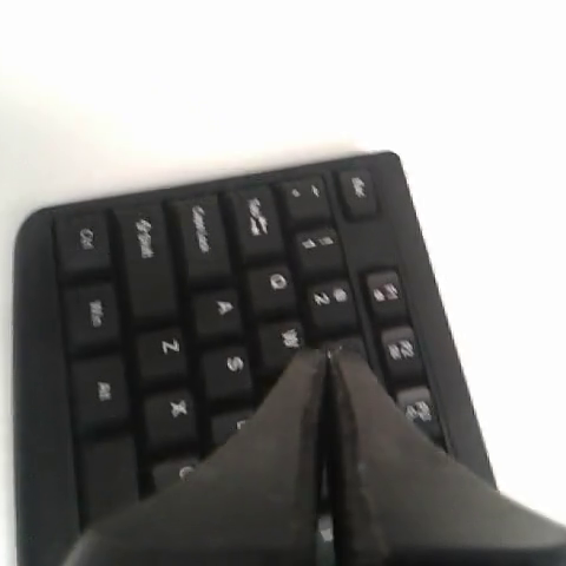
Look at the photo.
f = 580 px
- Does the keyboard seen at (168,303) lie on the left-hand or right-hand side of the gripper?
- left
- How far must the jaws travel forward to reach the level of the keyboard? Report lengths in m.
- 0.072 m
